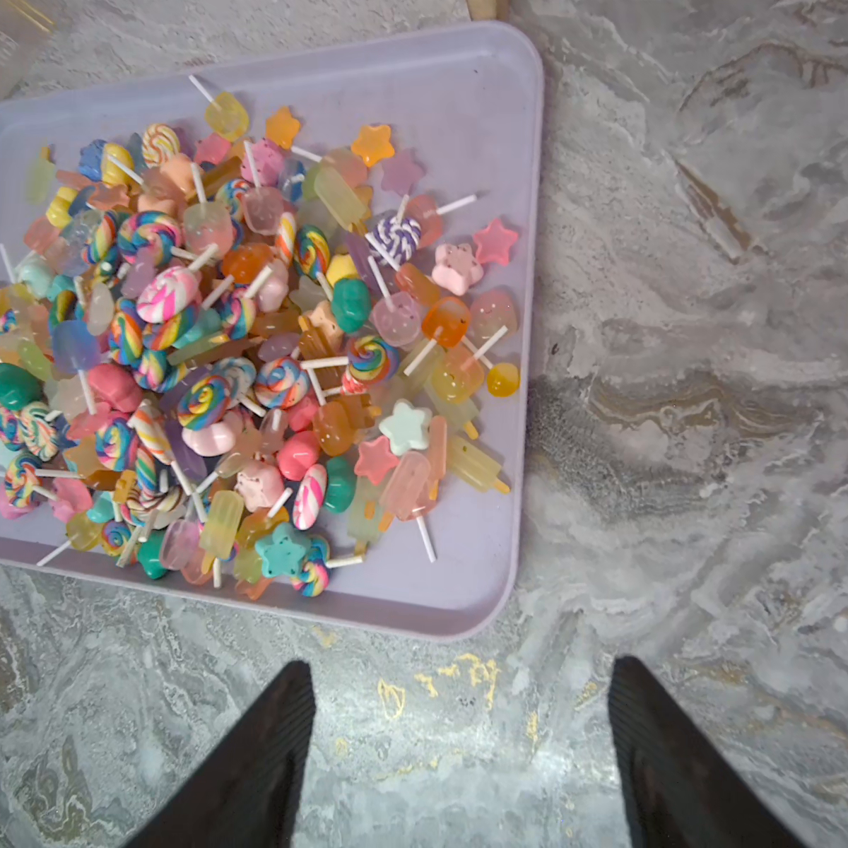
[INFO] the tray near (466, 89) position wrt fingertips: Right: 0.003 metres, then up: 0.118 metres, then forward: 0.219 metres
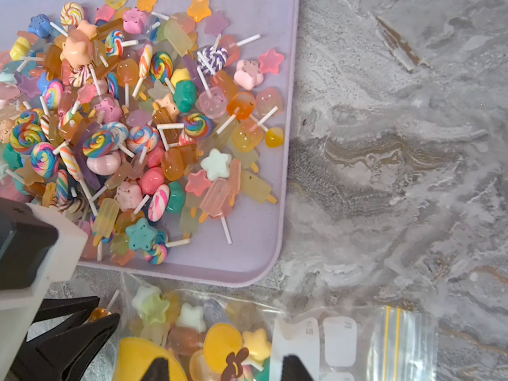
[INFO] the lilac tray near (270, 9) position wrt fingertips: Right: 0.040 metres, then up: 0.111 metres, then forward: 0.234 metres
